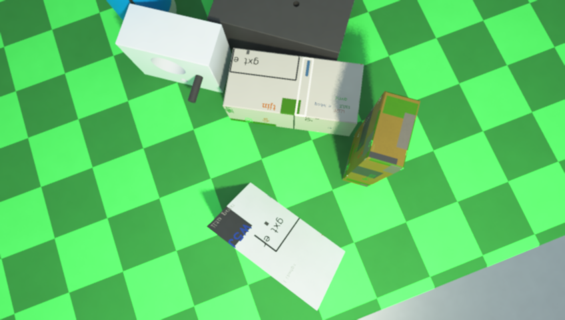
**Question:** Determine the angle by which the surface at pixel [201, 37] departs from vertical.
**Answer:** 90°.

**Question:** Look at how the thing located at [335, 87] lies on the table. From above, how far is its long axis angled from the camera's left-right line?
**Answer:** 8°.

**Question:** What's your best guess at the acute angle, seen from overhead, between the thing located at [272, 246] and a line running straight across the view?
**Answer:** 36°.

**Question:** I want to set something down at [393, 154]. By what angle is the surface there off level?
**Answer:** 0°.

